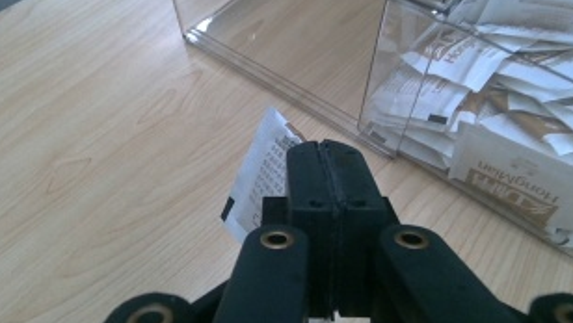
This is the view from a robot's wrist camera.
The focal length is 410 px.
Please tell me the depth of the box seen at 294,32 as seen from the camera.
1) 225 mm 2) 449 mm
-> 1
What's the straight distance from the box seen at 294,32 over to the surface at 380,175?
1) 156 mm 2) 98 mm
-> 2
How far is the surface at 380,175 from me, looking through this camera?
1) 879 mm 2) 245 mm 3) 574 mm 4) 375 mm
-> 2
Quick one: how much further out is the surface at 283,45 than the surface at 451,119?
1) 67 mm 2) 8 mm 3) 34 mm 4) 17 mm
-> 3
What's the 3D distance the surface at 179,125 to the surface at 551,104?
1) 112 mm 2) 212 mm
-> 2
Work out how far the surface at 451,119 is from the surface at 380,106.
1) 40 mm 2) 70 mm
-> 1
